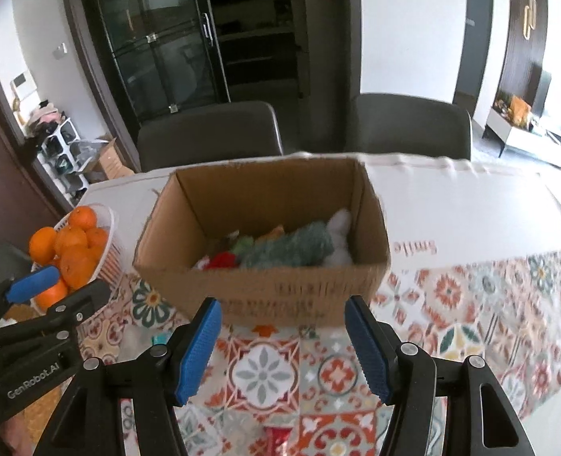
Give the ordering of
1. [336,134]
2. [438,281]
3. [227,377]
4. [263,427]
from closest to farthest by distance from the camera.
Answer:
[263,427] < [227,377] < [438,281] < [336,134]

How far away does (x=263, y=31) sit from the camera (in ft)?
7.40

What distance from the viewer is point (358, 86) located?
3.614 ft

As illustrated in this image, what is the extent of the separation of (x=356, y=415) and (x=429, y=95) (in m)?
1.52

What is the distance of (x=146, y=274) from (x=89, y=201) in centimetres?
55.9

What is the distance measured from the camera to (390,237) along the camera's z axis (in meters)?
0.38

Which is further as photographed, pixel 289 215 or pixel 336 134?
pixel 336 134

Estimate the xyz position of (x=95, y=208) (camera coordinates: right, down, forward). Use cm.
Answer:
(-39.2, -4.6, 41.6)

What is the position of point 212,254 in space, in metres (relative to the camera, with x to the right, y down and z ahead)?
(-0.106, 0.042, 0.377)

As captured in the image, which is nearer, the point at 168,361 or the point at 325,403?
the point at 168,361

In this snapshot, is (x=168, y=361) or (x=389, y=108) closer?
(x=168, y=361)

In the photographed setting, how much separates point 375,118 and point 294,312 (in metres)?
0.49

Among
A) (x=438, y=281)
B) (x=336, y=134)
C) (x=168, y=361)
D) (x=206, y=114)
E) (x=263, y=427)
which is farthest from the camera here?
(x=336, y=134)

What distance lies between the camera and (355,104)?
1.682ft

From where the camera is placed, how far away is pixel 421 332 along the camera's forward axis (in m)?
0.27

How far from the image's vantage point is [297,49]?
1179 mm

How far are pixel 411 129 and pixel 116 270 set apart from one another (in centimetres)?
70.8

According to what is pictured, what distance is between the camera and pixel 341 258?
0.26 meters

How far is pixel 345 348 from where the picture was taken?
0.28 m

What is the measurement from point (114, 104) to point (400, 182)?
1.70 meters

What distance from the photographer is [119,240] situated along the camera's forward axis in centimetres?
38.7

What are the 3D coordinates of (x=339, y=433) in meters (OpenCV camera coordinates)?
(0.070, 0.240, 0.210)

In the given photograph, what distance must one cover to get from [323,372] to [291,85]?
3.12 meters
